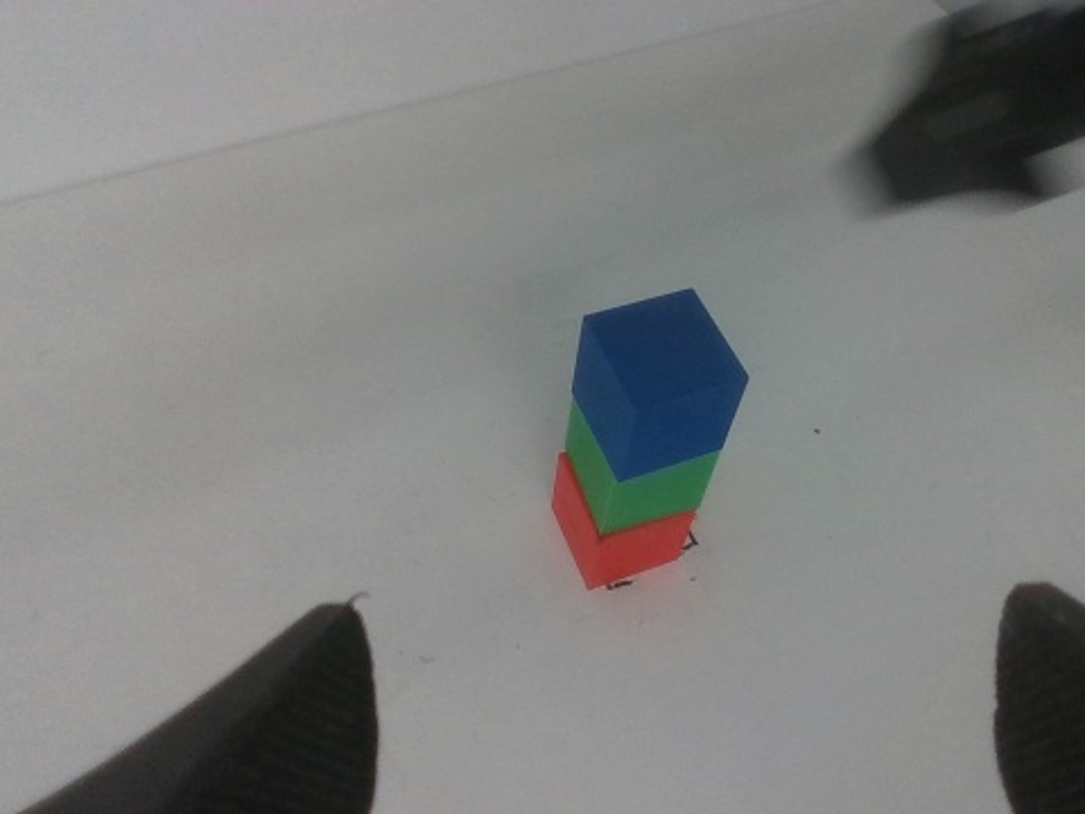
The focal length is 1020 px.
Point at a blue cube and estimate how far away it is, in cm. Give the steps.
Position in the image: (661, 387)
Edges: (632, 303), (685, 459)
Apparent span = √((685 − 632)² + (459 − 303)²) = 165 px
Real span ≈ 6.7 cm
Depth = focal length × real span / apparent span = 1020 × 6.7 / 165 = 41.4 cm
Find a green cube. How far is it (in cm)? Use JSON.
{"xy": [636, 487], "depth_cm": 42.3}
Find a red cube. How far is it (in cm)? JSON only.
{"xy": [618, 539], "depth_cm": 45.5}
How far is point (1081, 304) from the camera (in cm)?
64.3
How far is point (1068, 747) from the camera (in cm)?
10.1
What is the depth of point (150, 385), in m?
0.523
